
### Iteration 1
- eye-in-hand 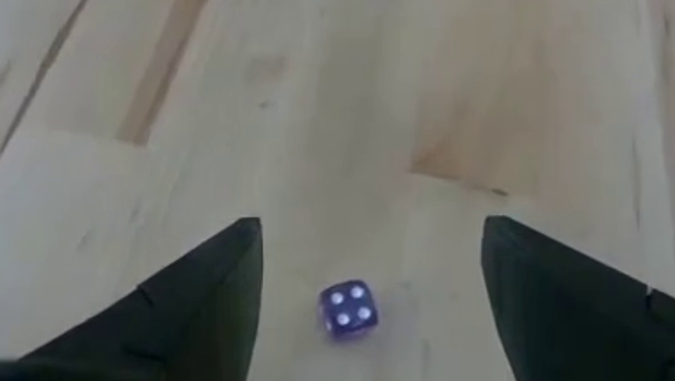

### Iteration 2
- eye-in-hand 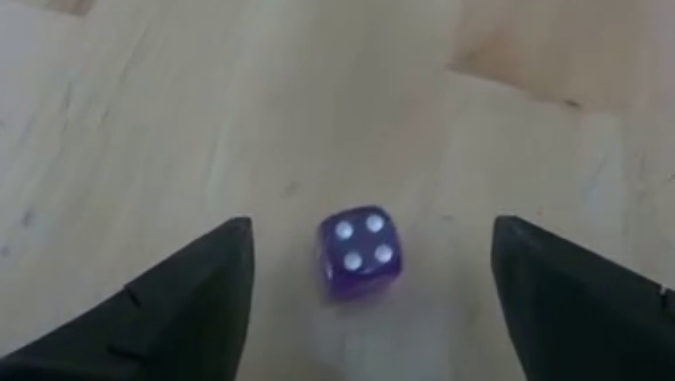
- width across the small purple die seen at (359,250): 1.5 cm
